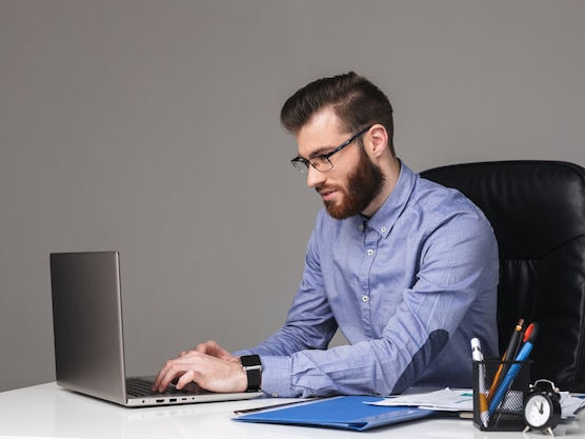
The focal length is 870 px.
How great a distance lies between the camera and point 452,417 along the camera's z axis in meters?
1.34

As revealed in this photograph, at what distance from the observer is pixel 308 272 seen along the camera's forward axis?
2318 millimetres

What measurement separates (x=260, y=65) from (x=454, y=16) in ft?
2.80

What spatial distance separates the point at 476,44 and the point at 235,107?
1.06 metres

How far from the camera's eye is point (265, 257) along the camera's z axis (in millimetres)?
3723

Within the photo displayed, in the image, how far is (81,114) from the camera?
158 inches

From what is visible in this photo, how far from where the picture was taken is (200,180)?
151 inches

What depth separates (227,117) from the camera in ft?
12.5

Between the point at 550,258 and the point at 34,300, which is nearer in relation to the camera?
the point at 550,258

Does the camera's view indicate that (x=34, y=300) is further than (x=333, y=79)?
Yes

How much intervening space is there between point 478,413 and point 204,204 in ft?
8.83

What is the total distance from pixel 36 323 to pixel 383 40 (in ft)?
6.77

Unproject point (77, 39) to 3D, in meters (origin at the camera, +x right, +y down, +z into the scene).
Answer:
(-1.00, -0.84, 4.05)

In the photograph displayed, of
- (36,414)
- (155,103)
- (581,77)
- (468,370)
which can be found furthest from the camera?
(155,103)

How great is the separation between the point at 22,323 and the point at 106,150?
920 mm

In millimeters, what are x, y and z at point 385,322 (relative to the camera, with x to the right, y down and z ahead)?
(225, 249, 2095)

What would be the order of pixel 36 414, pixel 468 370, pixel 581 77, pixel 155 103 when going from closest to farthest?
pixel 36 414, pixel 468 370, pixel 581 77, pixel 155 103

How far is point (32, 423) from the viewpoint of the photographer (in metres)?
1.38

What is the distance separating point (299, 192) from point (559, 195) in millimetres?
1672

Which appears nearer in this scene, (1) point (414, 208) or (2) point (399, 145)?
(1) point (414, 208)

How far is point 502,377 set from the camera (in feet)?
4.03

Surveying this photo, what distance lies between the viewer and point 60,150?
4048mm

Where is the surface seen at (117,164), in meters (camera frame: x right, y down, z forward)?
(-0.80, -0.25, 3.96)
